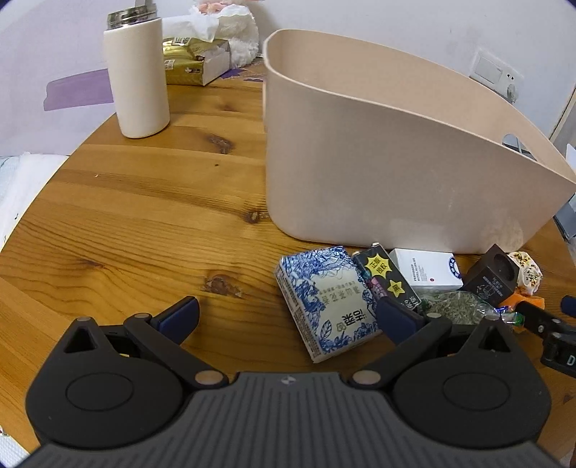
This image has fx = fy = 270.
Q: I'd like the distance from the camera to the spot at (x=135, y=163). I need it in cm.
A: About 23.3 cm.
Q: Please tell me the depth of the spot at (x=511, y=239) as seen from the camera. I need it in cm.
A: About 18.4 cm.
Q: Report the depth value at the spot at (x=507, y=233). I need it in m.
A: About 0.173 m.
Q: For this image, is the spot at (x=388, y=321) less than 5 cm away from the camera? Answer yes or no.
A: No.
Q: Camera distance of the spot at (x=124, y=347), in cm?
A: About 8.1 cm.
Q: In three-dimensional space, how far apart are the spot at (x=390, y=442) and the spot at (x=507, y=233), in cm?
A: About 22.1 cm.
